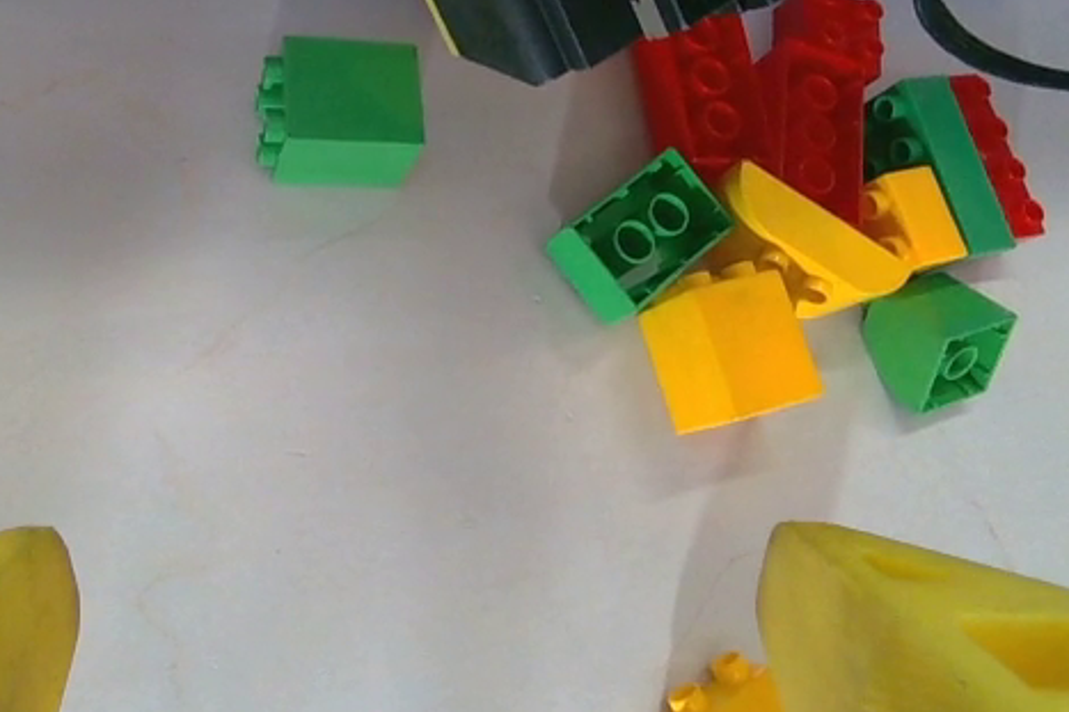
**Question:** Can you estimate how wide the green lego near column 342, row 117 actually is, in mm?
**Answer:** 46 millimetres.

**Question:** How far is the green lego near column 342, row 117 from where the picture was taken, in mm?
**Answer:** 242 millimetres.

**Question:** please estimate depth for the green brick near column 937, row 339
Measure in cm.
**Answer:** 27 centimetres.

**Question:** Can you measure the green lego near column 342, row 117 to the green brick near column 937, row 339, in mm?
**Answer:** 193 millimetres.

